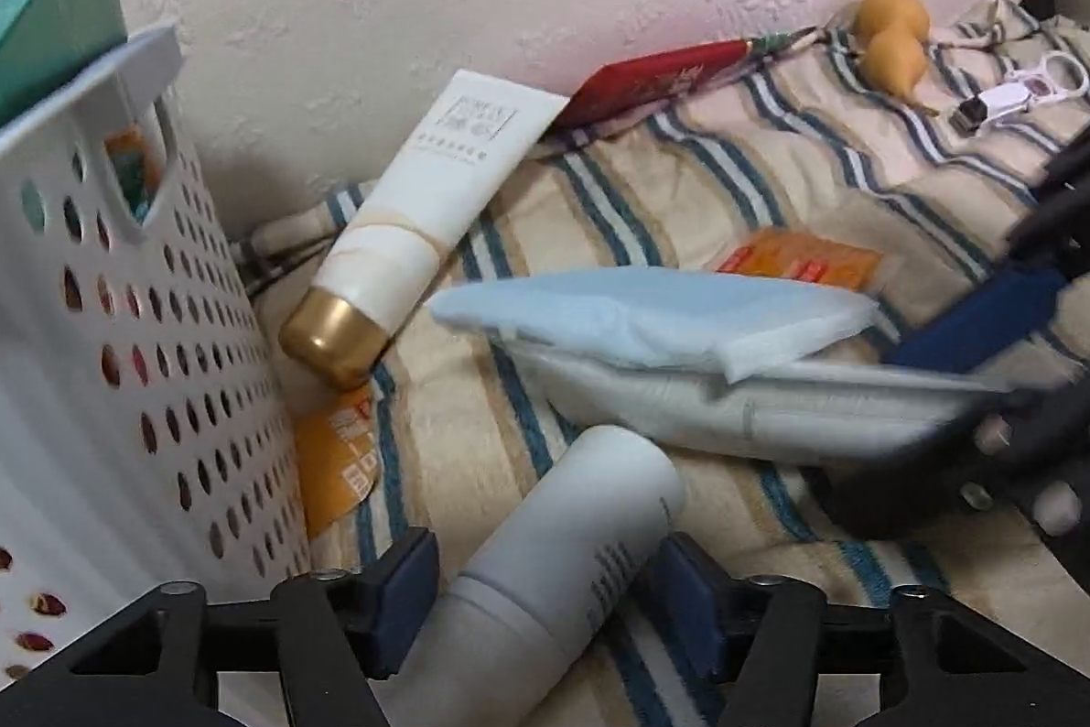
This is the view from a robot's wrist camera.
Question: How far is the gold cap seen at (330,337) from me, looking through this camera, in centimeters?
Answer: Roughly 25.0 cm.

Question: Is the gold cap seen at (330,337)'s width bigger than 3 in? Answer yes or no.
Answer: No.

